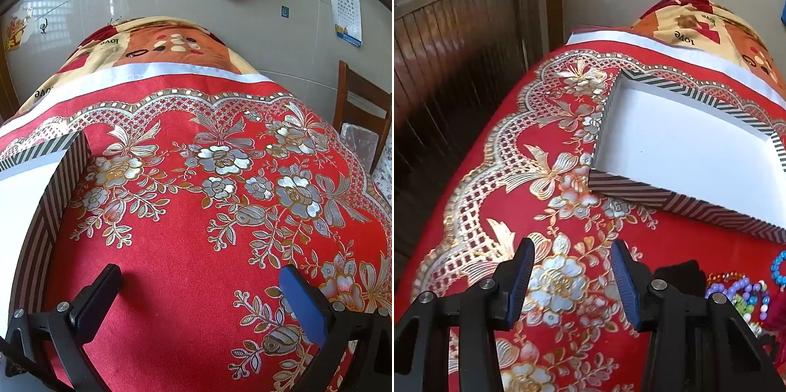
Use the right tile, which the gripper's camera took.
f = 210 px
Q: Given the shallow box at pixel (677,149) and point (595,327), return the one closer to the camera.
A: Point (595,327), it seems.
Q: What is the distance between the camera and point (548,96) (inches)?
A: Point (548,96) sits about 11.9 inches away.
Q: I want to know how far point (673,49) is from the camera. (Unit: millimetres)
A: It's 349 millimetres away.
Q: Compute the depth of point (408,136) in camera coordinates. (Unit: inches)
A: Point (408,136) sits about 8.9 inches away.
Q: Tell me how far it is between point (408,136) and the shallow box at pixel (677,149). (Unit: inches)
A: About 15.7 inches apart.
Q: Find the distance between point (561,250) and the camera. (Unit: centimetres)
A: 18.5 centimetres from the camera.
